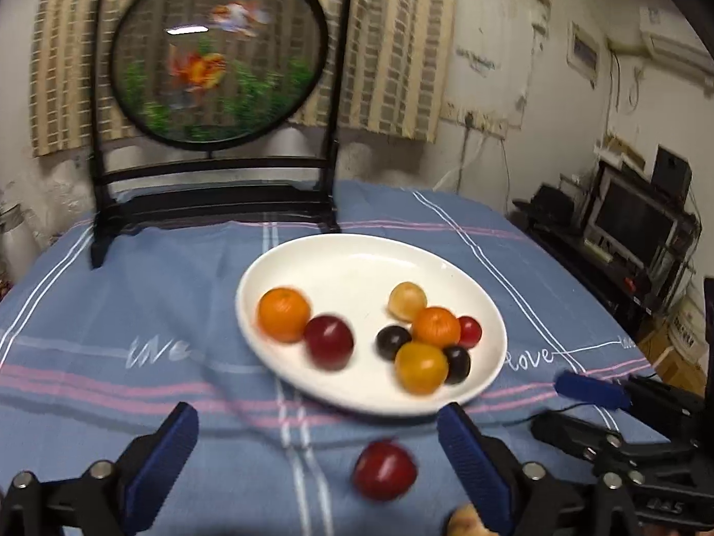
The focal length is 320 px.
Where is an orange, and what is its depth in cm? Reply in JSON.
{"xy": [283, 311], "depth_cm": 24.6}
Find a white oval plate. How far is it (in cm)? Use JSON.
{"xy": [346, 273], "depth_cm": 35.1}
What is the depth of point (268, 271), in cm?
31.5
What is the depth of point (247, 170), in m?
0.991
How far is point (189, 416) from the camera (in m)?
0.101
